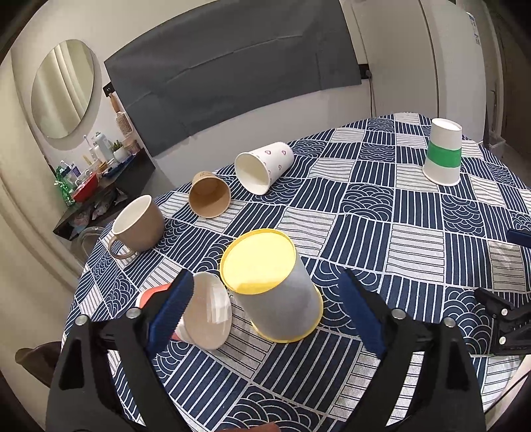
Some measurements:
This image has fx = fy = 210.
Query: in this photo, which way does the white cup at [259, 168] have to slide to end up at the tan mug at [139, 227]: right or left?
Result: left
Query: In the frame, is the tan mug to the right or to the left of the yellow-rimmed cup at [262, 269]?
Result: left
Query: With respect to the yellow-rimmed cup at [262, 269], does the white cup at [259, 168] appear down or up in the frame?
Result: up
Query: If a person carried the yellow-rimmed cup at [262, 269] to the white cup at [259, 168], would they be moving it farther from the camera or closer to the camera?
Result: farther
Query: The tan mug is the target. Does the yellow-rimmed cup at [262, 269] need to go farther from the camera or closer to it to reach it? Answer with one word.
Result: farther
